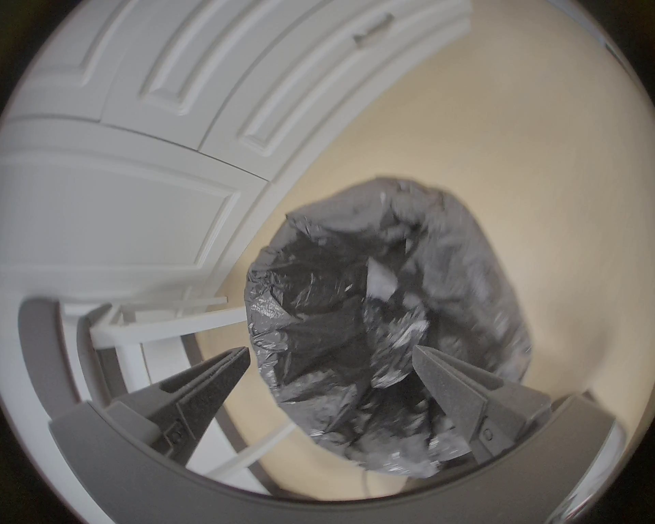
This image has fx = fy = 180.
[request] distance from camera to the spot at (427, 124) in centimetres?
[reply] 28.2 centimeters.
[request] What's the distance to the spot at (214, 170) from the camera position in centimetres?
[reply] 28.5 centimeters.
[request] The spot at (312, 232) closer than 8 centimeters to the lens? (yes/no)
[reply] No.
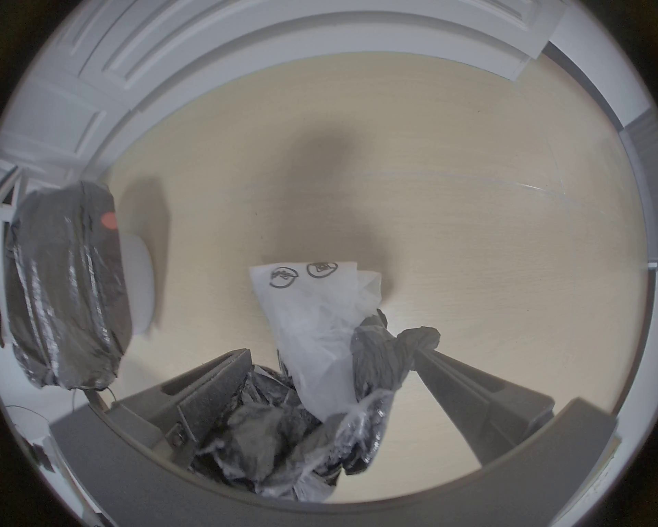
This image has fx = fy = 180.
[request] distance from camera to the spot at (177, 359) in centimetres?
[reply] 20.1 centimeters.
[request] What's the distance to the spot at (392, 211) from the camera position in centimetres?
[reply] 16.9 centimeters.
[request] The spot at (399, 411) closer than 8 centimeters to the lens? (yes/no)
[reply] No.
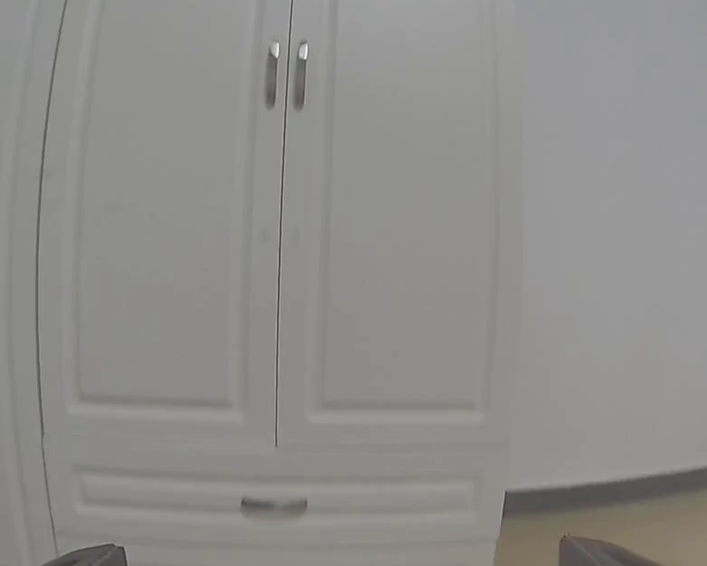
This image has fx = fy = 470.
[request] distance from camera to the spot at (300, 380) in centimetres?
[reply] 71.8 centimeters.
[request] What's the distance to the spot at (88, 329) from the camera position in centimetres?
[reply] 67.7 centimeters.
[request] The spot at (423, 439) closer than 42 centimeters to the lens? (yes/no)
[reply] No.
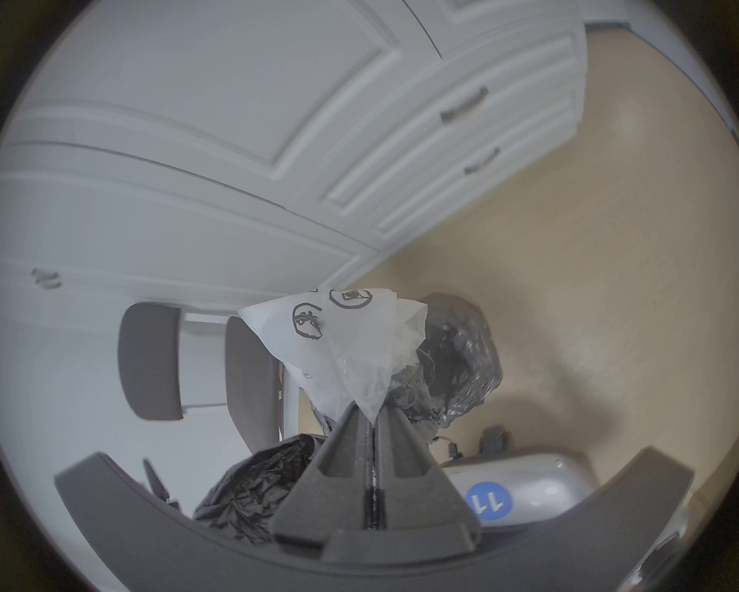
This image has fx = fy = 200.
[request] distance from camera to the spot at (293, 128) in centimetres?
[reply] 23.8 centimeters.
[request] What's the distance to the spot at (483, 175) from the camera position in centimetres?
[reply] 45.6 centimeters.
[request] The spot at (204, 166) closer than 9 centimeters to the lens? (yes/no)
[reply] No.
